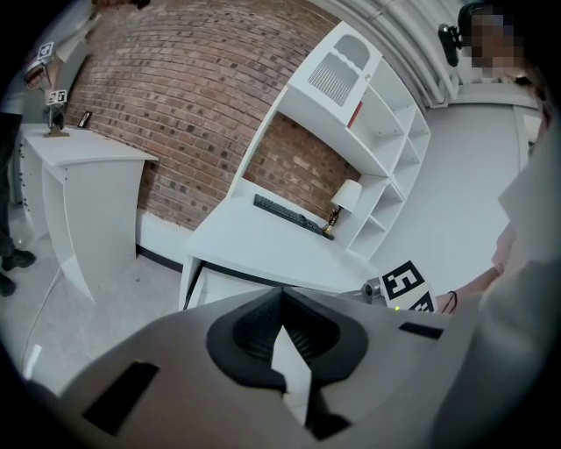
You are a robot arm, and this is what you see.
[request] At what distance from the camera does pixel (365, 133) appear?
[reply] 0.717 metres
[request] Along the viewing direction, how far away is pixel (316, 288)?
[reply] 0.268 metres
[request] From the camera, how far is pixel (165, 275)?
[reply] 0.821 metres
